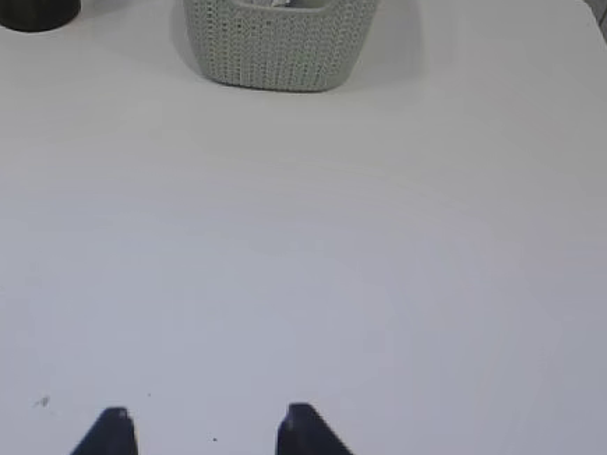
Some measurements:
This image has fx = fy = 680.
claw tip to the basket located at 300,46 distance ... 43.5 cm
